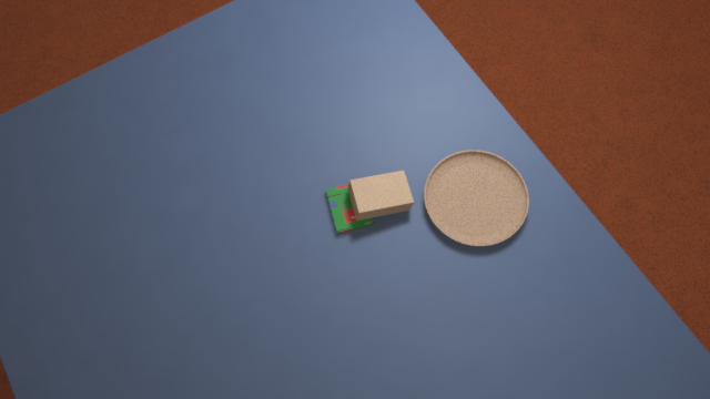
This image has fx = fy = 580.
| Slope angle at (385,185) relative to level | 8 degrees |
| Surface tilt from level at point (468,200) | 0 degrees |
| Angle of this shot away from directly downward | 22 degrees |
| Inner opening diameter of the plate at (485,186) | 17cm |
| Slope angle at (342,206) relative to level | 0 degrees |
